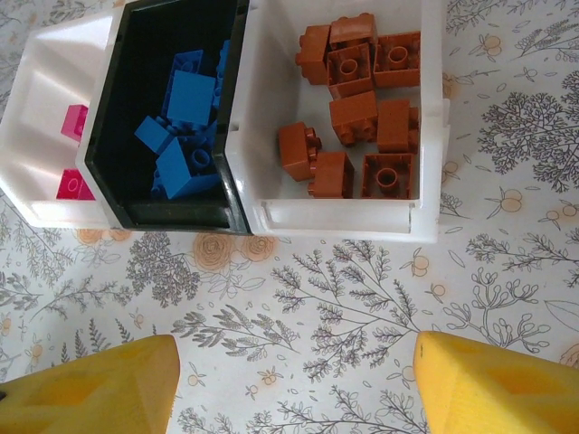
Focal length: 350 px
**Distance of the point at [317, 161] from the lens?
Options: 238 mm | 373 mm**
238 mm

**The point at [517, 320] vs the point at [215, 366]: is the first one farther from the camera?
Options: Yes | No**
No

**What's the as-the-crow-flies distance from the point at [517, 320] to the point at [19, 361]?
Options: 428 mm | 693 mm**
428 mm

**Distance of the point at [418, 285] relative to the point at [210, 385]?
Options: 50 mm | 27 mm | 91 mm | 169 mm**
169 mm

